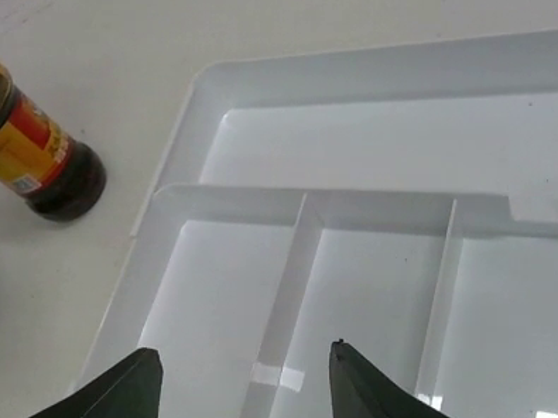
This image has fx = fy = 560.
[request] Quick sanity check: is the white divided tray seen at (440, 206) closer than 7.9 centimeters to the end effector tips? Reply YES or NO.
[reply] NO
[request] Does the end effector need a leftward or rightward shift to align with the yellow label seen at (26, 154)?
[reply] left
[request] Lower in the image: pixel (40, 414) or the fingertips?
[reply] pixel (40, 414)
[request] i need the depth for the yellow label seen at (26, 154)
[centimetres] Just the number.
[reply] 37.4
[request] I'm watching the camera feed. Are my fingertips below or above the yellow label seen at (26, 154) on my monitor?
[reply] below
